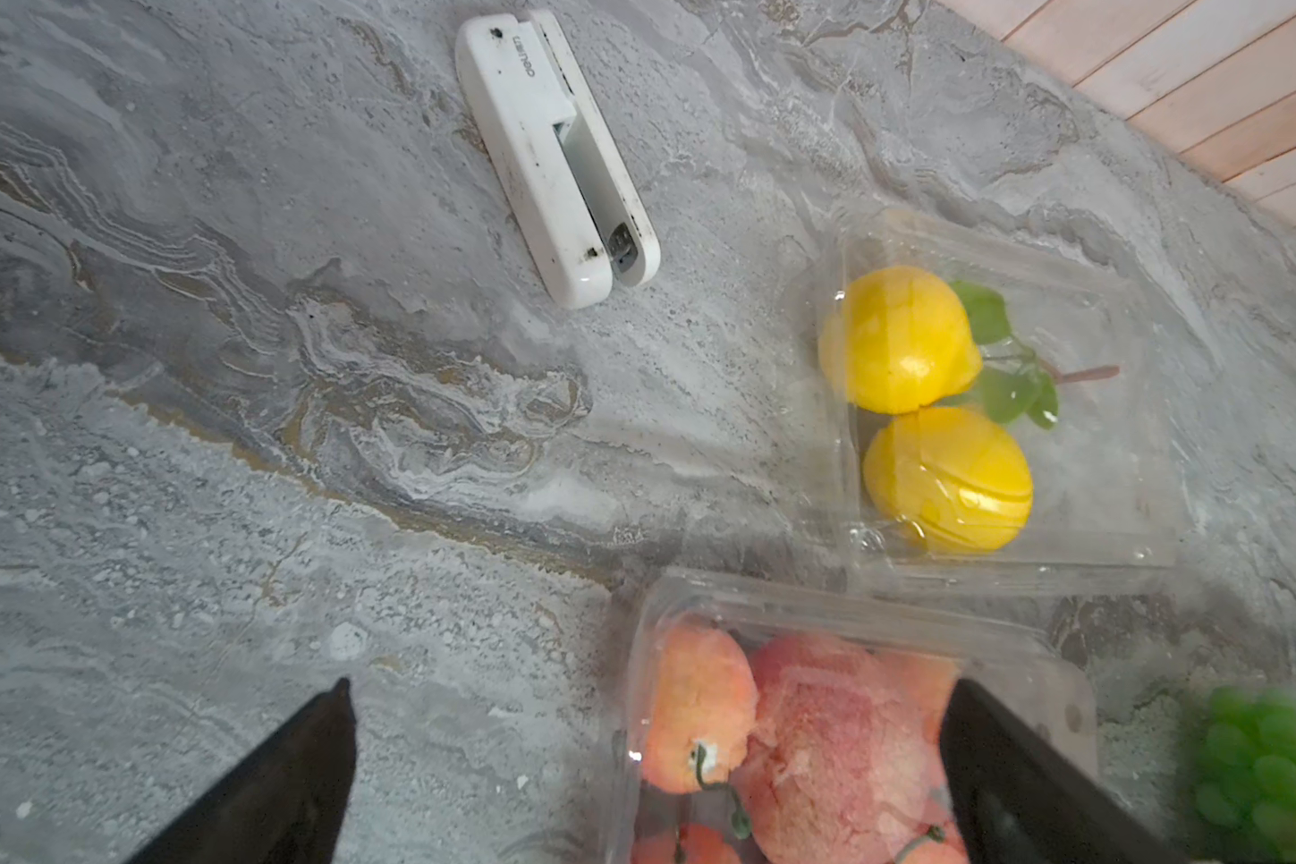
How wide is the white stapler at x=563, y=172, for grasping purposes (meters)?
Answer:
I'd estimate 0.044 m.
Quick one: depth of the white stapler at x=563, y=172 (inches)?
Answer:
Looks like 8.5 in.
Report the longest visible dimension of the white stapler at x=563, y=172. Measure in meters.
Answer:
About 0.102 m.
